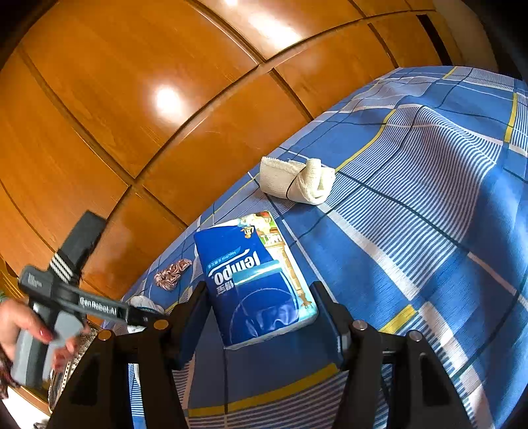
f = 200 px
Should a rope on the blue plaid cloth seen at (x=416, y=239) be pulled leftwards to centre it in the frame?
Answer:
Yes
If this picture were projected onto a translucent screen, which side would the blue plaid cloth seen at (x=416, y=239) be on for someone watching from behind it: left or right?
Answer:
Left
